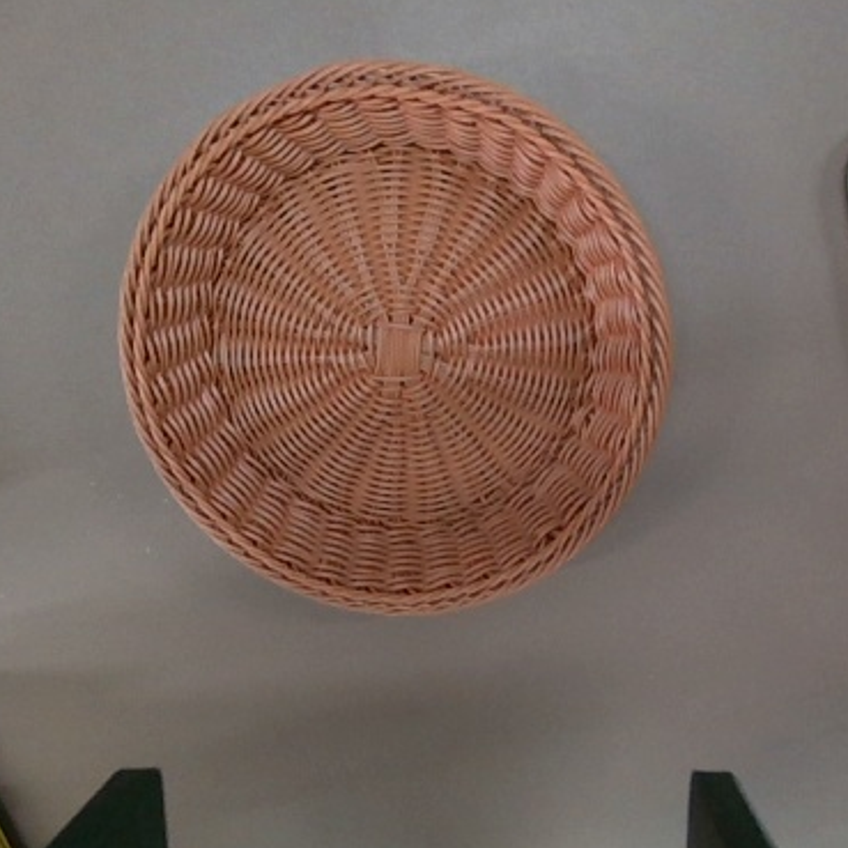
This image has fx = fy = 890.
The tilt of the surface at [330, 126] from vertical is 29 deg.
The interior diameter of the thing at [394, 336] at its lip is 27.3 cm.
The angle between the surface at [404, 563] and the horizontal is 57 deg.
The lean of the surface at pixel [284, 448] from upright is 87 deg.
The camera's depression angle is 76 deg.
